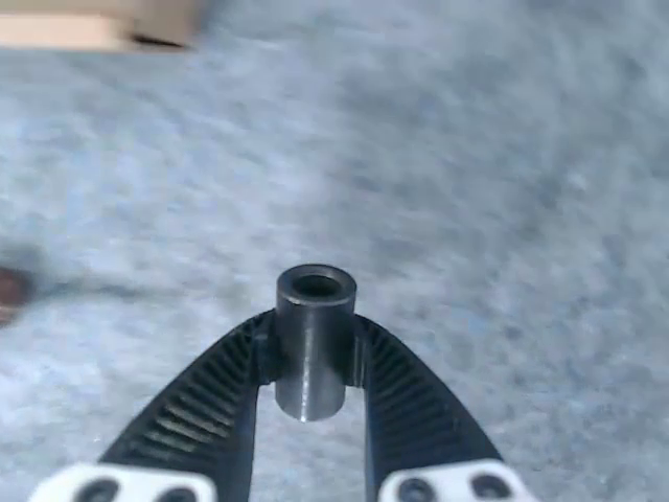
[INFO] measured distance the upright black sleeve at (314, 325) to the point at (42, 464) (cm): 13
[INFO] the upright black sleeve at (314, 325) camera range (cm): 11
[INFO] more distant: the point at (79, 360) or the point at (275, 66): point at (79, 360)
